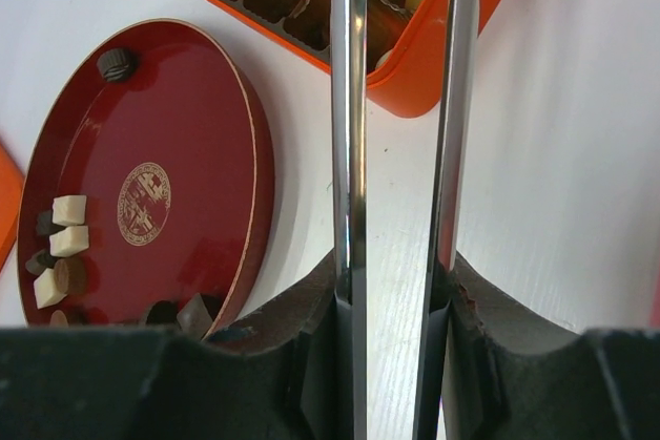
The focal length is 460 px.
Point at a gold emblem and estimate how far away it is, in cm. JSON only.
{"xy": [145, 194], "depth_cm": 37.8}
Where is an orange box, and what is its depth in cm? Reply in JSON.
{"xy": [405, 81], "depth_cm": 23.5}
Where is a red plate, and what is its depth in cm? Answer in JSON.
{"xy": [153, 144], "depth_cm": 38.4}
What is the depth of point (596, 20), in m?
0.235
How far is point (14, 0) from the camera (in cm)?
56.0
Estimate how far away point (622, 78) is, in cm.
22.5
